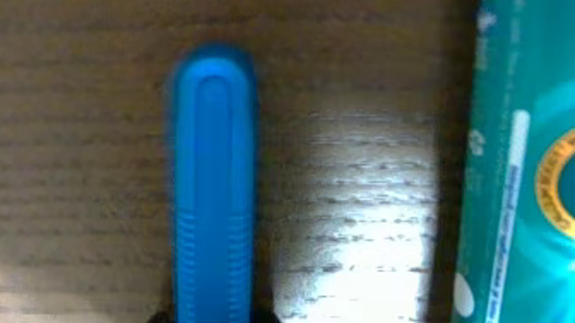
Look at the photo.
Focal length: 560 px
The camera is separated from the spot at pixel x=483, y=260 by 7.7 centimeters.
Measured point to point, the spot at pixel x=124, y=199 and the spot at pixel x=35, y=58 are 2.5 centimeters apart.
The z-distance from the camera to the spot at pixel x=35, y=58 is 7.3 centimeters.
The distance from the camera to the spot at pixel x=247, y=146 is 7.4 centimeters.
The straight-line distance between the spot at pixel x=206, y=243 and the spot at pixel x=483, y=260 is 3.6 centimeters.
